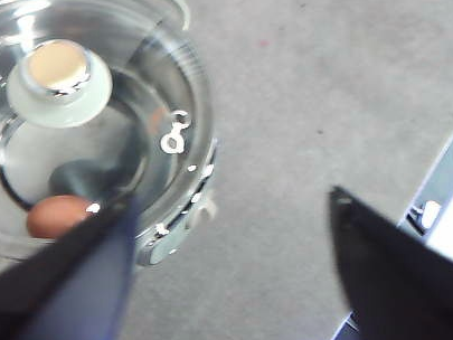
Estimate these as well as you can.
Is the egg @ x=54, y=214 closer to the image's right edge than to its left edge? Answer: no
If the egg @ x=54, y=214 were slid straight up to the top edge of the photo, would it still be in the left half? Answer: yes
